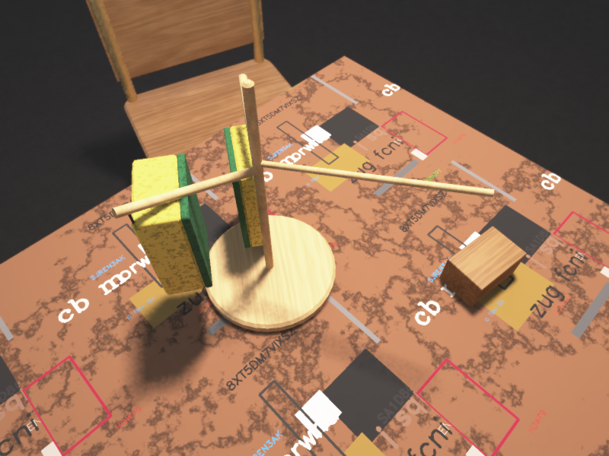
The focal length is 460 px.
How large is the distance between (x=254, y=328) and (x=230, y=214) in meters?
0.154

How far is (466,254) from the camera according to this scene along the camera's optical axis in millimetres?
465

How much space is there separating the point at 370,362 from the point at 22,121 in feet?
6.482

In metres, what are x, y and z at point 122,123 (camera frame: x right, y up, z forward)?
(-0.744, 0.429, 1.877)

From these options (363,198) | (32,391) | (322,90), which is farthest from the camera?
(322,90)

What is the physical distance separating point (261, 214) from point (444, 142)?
1.068ft

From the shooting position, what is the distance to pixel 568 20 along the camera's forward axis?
2.334 m

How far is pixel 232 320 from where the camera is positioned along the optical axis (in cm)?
45.4

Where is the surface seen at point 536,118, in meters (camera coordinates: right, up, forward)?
(0.956, 0.454, 1.891)

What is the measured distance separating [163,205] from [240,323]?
6.86 inches

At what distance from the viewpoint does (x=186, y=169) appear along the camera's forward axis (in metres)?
0.345

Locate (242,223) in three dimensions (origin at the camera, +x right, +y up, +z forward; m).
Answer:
(-0.061, 0.005, 0.448)

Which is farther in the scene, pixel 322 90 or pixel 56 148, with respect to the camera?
pixel 56 148

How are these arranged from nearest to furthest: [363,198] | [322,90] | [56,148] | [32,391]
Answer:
[32,391] < [363,198] < [322,90] < [56,148]

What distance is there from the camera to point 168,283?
374 millimetres

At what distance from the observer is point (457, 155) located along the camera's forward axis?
23.74 inches

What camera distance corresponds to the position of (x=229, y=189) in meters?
0.569

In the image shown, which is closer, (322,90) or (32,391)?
(32,391)

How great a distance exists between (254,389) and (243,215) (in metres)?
0.163

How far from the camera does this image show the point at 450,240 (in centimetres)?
52.3

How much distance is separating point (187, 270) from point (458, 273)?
266 millimetres

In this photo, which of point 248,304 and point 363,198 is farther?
point 363,198

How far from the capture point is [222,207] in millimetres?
552
